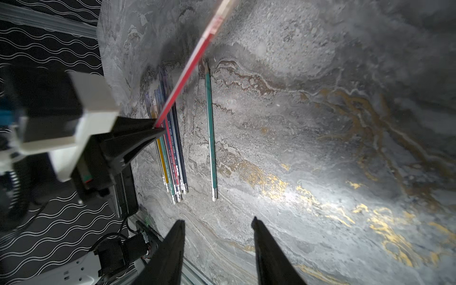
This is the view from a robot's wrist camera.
- distance left right from fingers to the teal pencil located at x=205, y=61?
- Left 23 mm
- Looking at the wrist camera feed, what's the up/down separation between the teal pencil located at x=205, y=61 and the gripper's pointing line?
- Up 79 mm
- Robot self-check: advance 89 mm in gripper direction; still short of the teal pencil located at x=205, y=61?
- Yes
